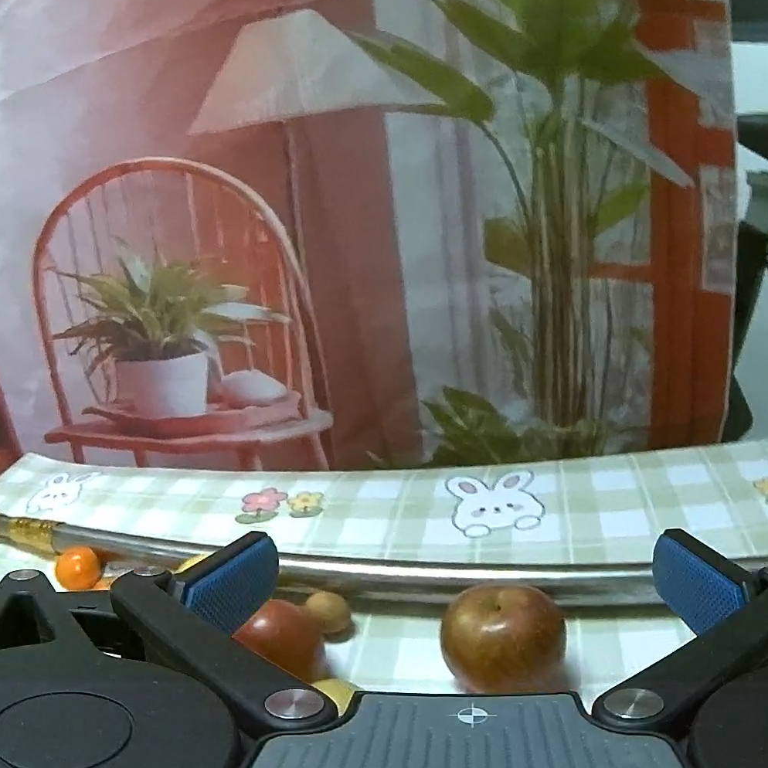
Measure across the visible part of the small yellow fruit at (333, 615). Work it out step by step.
True size ~ 2.9 cm
Edge pixels: (316, 591), (344, 631)
Size in pixels = sqrt((344 - 316)**2 + (631 - 591)**2) = 49 px
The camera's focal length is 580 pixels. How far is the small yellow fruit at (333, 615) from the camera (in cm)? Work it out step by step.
Depth = focal length * true size / size in pixels = 580 * 2.9 / 49 = 34.3 cm
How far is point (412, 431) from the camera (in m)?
0.702
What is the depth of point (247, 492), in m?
0.485
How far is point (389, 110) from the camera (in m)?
0.539
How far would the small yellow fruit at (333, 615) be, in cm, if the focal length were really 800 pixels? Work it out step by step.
Depth = focal length * true size / size in pixels = 800 * 2.9 / 49 = 47.3 cm
